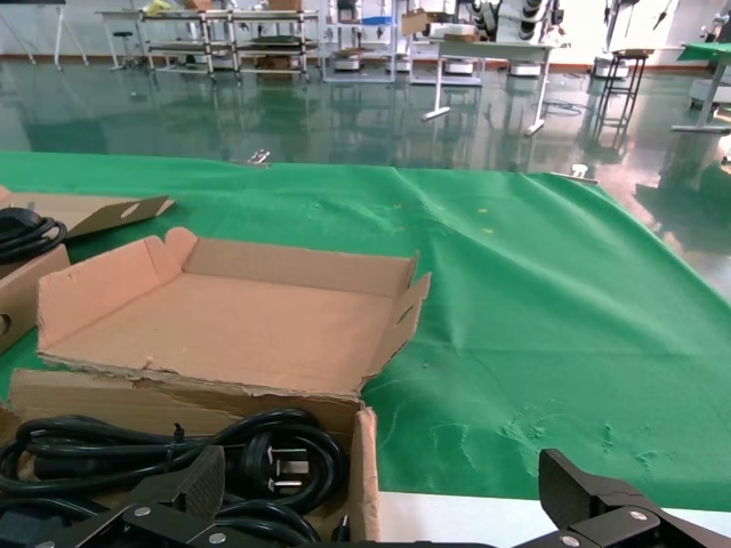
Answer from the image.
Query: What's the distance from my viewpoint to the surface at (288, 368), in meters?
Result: 0.308 meters.
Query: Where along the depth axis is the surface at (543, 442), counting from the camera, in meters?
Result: 0.285 meters.
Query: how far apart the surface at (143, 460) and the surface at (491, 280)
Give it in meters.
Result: 0.332 meters.
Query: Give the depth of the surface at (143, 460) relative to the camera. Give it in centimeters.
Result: 25.5 centimeters.
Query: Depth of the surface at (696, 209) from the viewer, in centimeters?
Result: 229.4 centimeters.
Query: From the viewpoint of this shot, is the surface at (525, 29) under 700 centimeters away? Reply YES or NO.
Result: YES.
